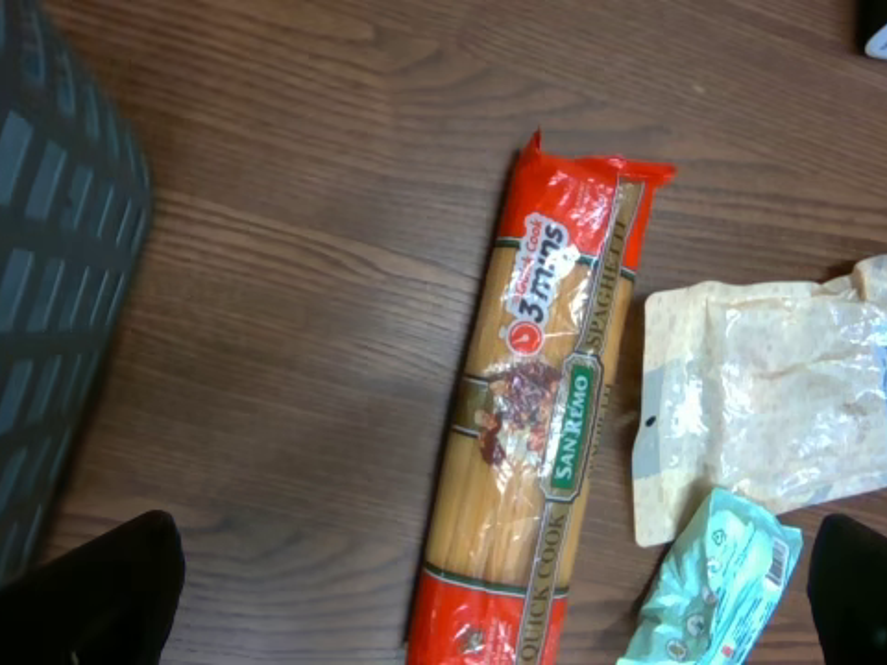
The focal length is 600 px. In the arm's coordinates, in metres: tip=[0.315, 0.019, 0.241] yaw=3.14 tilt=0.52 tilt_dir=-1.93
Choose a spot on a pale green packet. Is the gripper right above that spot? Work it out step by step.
Pale green packet: pixel (727, 571)
Where the gripper would land: (399, 405)
Error right in the image ≈ 0.186 m
Error up in the image ≈ -0.095 m
Image right, in the arm's axes = (cos(yaw), sin(yaw)) = (cos(3.14), sin(3.14)) = (-1.000, 0.002)
Image up, in the arm's axes = (-sin(yaw), cos(yaw)) = (-0.002, -1.000)
Move = error right × image right + error up × image up = 0.186 × (-1.000, 0.002) + (-0.095) × (-0.002, -1.000) = (-0.186, 0.095) m
Goal = tip + move = (0.315, 0.019) + (-0.186, 0.095) = (0.129, 0.114) m
Distance to move = √((-0.186)² + 0.095²) = 0.209 m
Lined up (within 0.02 m)? 0.209 ≥ 0.02, so no
